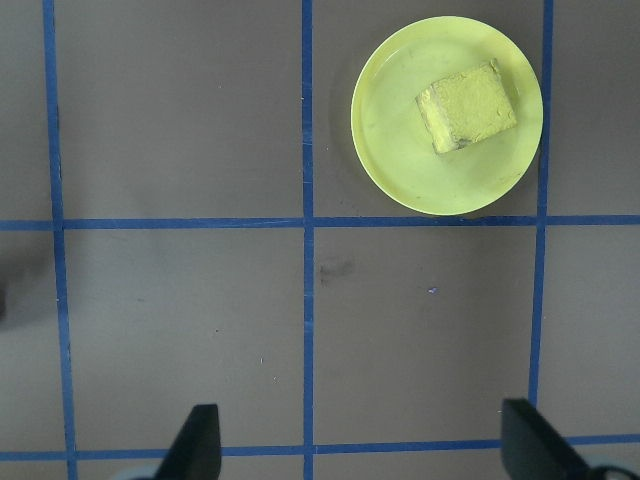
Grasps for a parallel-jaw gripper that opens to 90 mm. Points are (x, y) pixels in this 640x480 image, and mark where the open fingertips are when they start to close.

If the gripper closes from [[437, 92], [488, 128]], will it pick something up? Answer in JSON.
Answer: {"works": false, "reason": "too_narrow"}

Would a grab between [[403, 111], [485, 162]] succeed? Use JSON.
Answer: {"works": false, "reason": "slips"}

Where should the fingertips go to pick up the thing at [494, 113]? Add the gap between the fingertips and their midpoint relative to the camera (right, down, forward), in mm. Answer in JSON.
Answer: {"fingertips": [[423, 81], [502, 139]], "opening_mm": 90, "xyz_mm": [126, -117, 419]}

